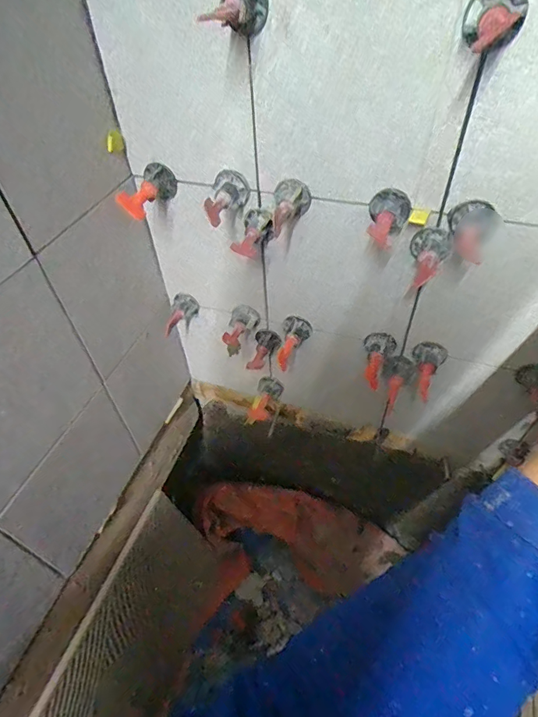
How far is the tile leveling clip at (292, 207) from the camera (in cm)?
34.1
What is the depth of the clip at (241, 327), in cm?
46.4
